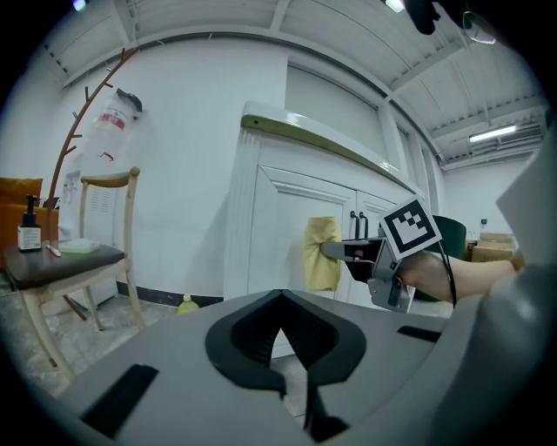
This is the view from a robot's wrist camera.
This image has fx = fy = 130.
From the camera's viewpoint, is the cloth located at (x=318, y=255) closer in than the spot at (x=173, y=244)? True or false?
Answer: true
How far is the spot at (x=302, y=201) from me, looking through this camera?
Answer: About 30.2 cm from the camera.
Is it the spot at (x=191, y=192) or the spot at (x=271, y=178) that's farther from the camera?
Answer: I'd go with the spot at (x=191, y=192).
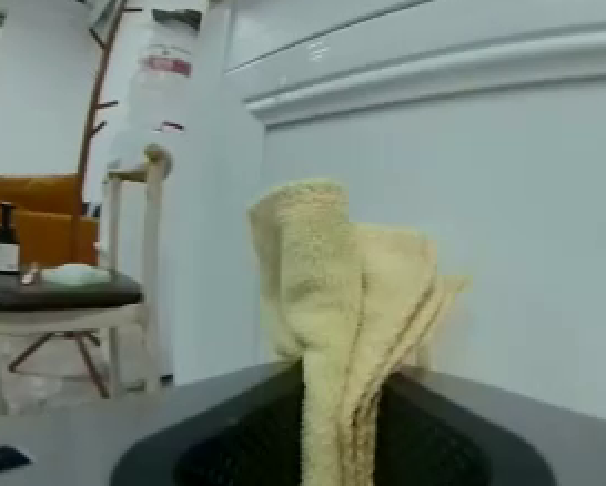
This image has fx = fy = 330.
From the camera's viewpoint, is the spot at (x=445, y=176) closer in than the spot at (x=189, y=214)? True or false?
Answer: true
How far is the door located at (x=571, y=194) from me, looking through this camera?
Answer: About 9.5 cm from the camera.
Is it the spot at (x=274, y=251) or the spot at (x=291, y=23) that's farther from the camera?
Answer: I'd go with the spot at (x=291, y=23).
